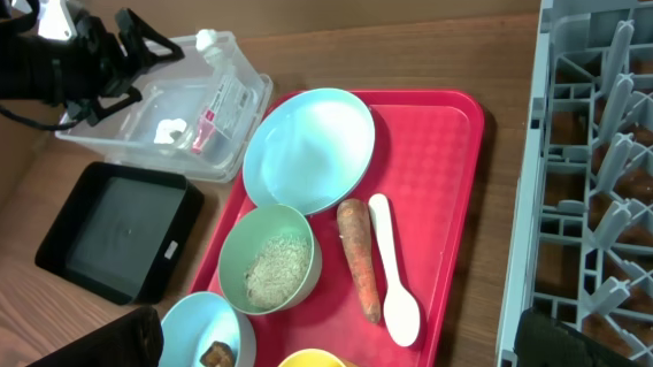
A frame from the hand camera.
Q: Relative to the gripper's fingertips, what are the x, y and z of the carrot? Camera axes x right, y down, z forward; units meters.
A: 0.017, -0.004, 0.290
